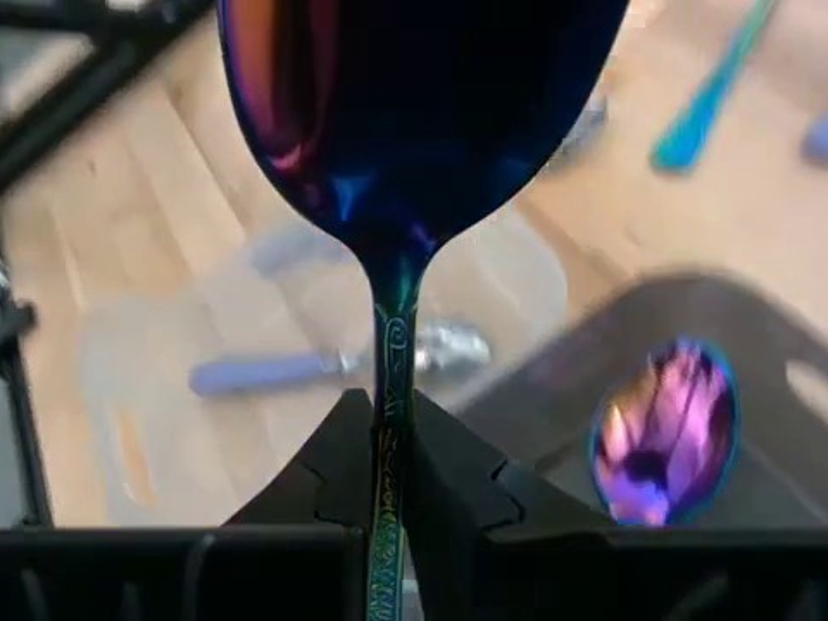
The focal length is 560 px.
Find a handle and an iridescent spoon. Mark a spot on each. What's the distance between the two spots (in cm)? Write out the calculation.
Handle: at (225, 376), depth ~ 31.3 cm
Iridescent spoon: at (664, 433), depth ~ 18.0 cm
Difference in the image plane ~ 16.9 cm
Depth difference = 31.3 - 18.0 = 13.3 cm
Straight-line distance = sqrt(difference in the image plane**2 + depth difference**2) = sqrt(16.9**2 + 13.3**2) = 21.5 cm
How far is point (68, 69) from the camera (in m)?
0.527
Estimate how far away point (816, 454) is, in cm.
19.5
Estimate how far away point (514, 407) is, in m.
0.199
